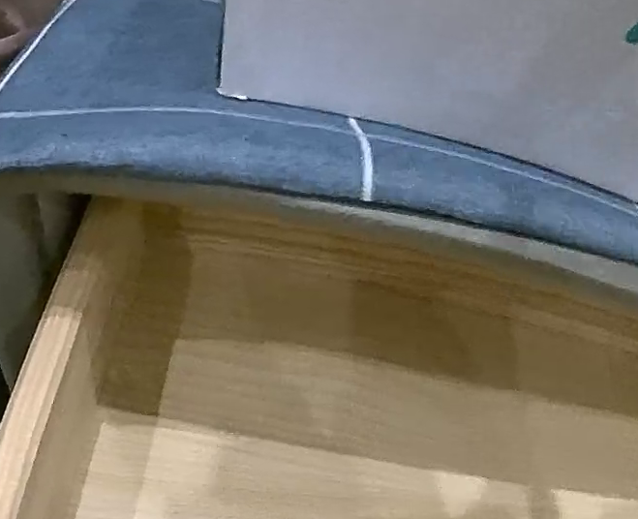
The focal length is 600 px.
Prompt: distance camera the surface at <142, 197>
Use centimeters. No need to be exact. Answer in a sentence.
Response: The camera sees the surface at <142, 197> at a depth of 18 cm.

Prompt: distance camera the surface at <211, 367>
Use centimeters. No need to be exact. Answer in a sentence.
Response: The camera sees the surface at <211, 367> at a depth of 28 cm.

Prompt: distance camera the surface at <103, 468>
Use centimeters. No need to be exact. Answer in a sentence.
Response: The camera sees the surface at <103, 468> at a depth of 23 cm.

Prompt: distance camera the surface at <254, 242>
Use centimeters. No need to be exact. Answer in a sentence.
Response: The camera sees the surface at <254, 242> at a depth of 34 cm.

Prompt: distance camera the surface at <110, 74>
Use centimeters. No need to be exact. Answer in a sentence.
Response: The camera sees the surface at <110, 74> at a depth of 20 cm.

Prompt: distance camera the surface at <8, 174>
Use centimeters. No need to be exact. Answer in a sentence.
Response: The camera sees the surface at <8, 174> at a depth of 16 cm.

